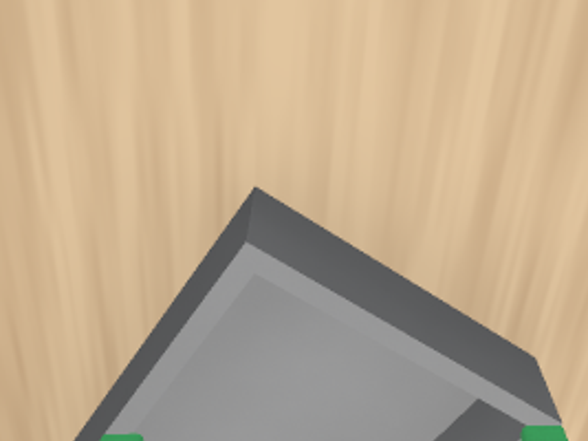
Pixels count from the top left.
Is the camera closer to pixel (12, 349) than to pixel (408, 188)?
[A] Yes
[B] No
Answer:
B
depth from camera for pixel (20, 435)
[A] 47 centimetres
[B] 22 centimetres
Answer:
B
Need to know the nearer one: pixel (197, 391) or pixel (547, 73).
[A] pixel (197, 391)
[B] pixel (547, 73)
Answer:
B
30 centimetres: is pixel (428, 223) farther than that from the camera?
[A] No
[B] Yes
Answer:
A
